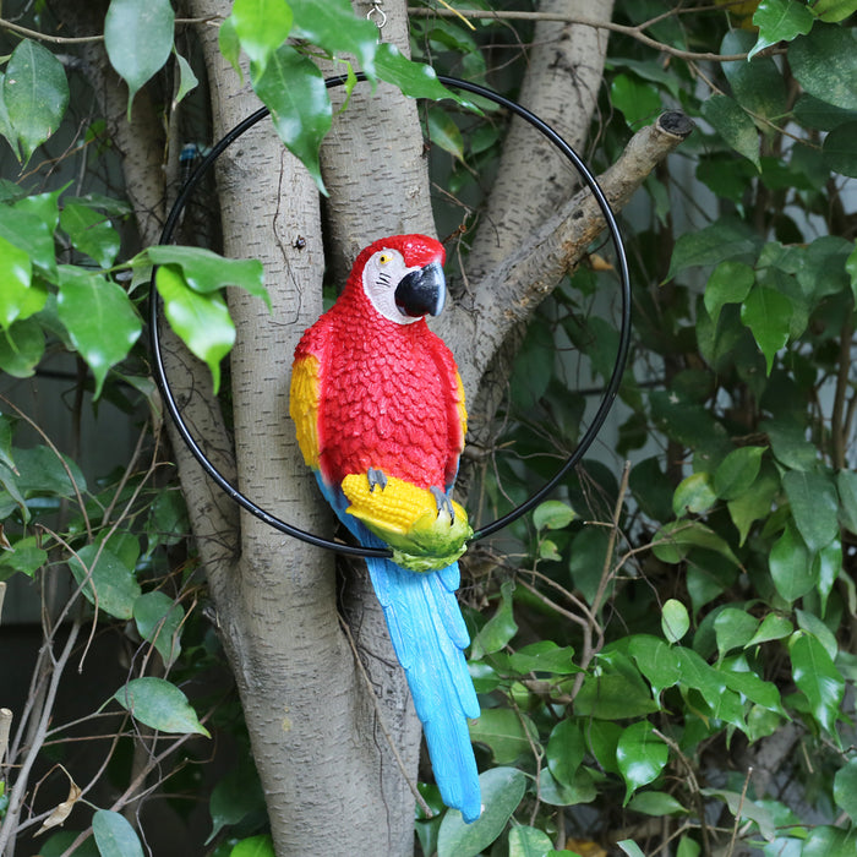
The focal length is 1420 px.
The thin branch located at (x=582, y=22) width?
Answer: 0.5 cm.
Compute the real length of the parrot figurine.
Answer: 34.5 cm.
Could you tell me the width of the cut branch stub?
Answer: 3.5 cm.
